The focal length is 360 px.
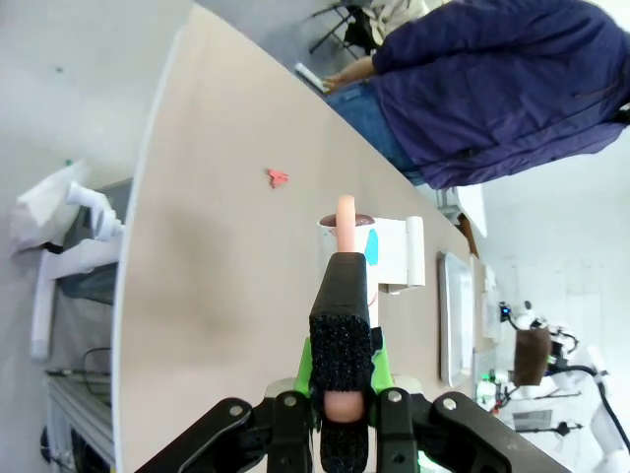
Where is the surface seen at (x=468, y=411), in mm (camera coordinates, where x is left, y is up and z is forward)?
(-44, -49, 89)

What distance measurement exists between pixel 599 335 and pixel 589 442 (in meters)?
1.157

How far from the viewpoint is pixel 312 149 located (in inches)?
19.13

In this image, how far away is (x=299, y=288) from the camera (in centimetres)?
42.5

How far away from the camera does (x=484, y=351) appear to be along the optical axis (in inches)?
85.11

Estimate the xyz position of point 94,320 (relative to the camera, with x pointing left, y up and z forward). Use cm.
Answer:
(67.9, -24.3, 94.0)

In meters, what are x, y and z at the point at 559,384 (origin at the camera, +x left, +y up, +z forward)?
(-0.812, -0.476, 0.928)

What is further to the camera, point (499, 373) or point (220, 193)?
point (499, 373)

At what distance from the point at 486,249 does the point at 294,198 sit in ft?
12.755

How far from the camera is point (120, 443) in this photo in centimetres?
21.9

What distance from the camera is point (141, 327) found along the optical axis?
0.256 m

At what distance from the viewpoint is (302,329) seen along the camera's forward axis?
0.420 meters

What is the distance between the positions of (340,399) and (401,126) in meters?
0.715

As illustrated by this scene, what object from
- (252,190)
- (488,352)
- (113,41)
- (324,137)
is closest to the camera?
(252,190)

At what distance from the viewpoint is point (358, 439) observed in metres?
0.106

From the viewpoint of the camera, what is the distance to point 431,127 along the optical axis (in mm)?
702

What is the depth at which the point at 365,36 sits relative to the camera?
2.189 m

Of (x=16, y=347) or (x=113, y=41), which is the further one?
(x=113, y=41)

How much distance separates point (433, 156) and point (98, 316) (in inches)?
41.01

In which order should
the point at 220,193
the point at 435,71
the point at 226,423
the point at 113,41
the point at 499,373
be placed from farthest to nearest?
the point at 499,373 > the point at 113,41 > the point at 435,71 > the point at 220,193 > the point at 226,423

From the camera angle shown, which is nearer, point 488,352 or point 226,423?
point 226,423

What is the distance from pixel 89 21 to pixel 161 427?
1.405 meters

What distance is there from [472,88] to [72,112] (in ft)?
3.810
